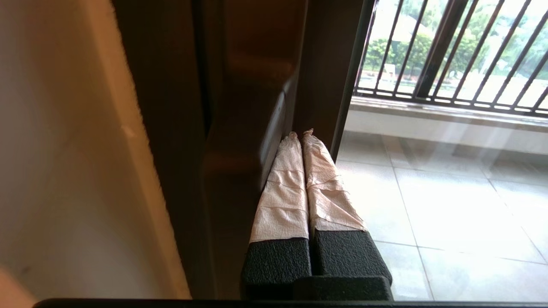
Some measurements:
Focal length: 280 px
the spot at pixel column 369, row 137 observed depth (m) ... 2.22
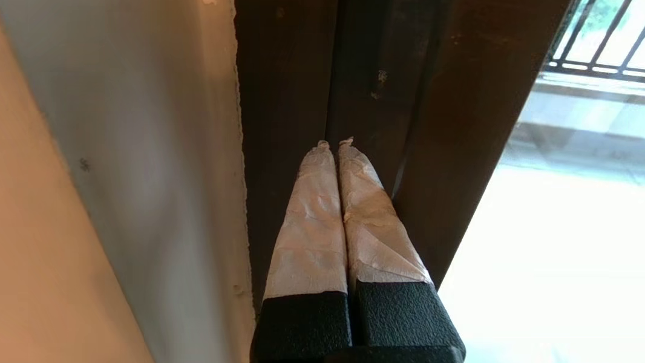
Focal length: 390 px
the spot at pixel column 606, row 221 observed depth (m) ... 1.74
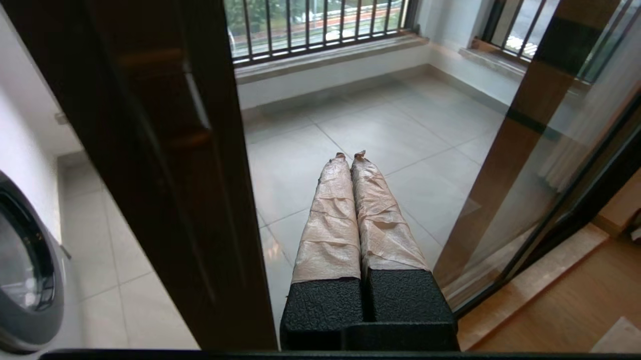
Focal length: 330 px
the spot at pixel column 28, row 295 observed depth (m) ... 0.82
